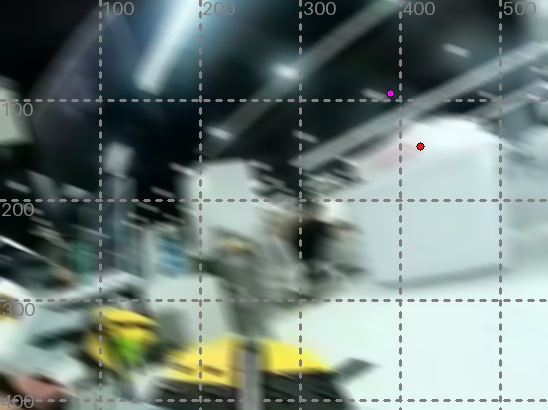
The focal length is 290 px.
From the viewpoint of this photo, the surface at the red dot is 0.54 m away.
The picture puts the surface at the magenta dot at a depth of 4.15 m.
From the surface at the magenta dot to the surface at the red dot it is 4.29 m.
